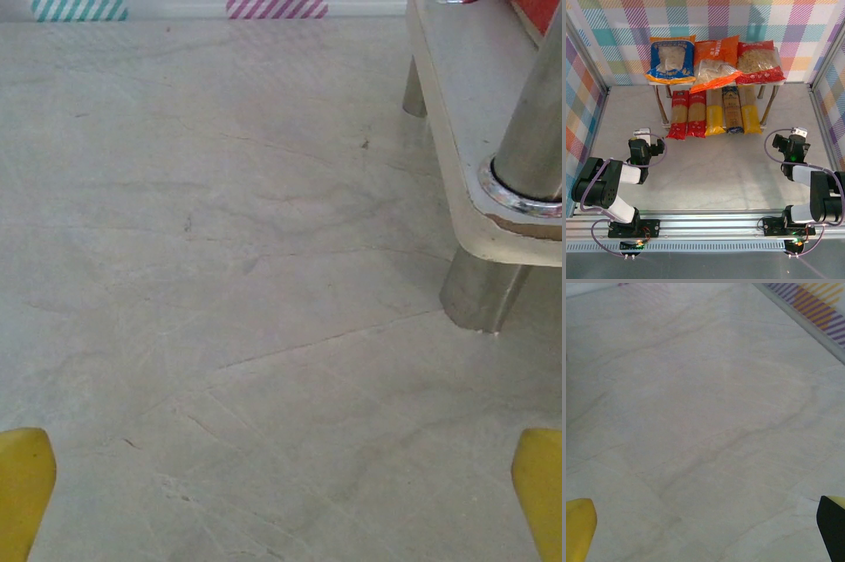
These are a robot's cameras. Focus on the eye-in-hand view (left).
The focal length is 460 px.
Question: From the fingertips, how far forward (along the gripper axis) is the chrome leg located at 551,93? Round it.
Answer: 5 cm

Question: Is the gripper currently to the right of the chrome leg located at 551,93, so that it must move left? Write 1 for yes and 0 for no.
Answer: 0

